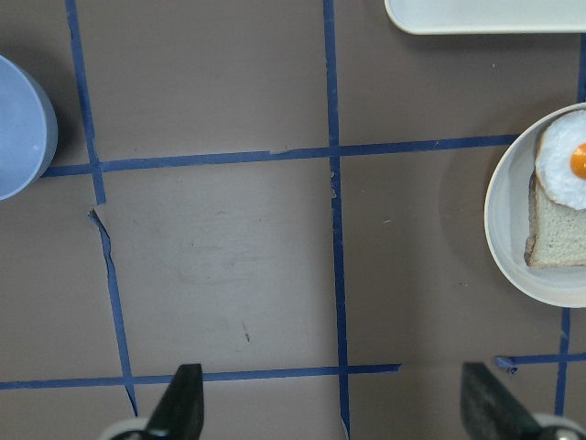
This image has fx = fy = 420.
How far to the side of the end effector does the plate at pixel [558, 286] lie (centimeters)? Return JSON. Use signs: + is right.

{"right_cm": 25.7}

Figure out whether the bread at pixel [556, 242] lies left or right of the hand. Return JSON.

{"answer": "right"}

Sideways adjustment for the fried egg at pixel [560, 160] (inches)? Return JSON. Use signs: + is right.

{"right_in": 9.1}

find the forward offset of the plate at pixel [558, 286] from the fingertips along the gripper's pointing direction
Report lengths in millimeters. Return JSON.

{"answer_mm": 276}

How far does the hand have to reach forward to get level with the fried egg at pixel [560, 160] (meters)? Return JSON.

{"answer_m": 0.245}

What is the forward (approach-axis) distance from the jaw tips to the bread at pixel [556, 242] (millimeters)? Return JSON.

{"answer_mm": 261}

